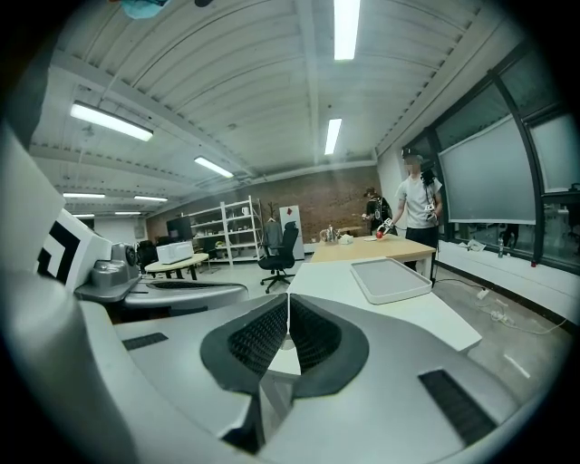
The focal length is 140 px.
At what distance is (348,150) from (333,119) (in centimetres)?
194.6

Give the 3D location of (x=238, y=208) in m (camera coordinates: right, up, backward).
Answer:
(-1.609, 0.621, -4.262)

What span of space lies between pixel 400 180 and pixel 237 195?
4.777m

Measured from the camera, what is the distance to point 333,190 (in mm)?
3923

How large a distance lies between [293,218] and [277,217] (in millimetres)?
829

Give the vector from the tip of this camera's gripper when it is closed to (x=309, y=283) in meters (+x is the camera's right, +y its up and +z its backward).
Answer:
(0.114, -0.230, -0.563)

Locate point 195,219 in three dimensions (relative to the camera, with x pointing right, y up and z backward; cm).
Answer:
(-351.2, 31.3, -458.4)

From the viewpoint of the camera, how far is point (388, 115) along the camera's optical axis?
1825 mm

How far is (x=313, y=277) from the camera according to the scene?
73.5cm

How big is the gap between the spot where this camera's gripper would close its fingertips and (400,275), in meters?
0.683

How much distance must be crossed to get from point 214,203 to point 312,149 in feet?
12.746

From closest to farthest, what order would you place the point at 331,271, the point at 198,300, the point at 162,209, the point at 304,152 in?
the point at 198,300 < the point at 331,271 < the point at 304,152 < the point at 162,209

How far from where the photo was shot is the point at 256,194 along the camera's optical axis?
4.377m

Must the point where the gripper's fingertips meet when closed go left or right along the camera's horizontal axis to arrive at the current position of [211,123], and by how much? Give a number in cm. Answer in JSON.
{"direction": "left", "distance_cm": 125.9}

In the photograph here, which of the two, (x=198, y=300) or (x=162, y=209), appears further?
(x=162, y=209)

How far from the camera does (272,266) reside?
2137 mm

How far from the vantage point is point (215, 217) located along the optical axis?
14.490 feet

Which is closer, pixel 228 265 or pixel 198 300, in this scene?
pixel 198 300

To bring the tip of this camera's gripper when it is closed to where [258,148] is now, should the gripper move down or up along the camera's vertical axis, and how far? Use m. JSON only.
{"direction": "up", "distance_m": 1.898}

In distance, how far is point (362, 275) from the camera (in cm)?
61.1

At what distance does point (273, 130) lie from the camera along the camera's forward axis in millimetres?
2292

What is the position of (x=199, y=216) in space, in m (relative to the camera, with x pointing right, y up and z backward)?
(-3.273, 0.441, -4.540)

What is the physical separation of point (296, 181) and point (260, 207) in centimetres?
141.5

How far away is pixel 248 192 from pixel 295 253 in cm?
253.5

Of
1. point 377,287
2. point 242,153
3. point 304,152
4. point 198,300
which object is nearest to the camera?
point 198,300

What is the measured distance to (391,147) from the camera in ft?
8.509

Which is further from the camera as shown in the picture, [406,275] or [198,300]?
[406,275]
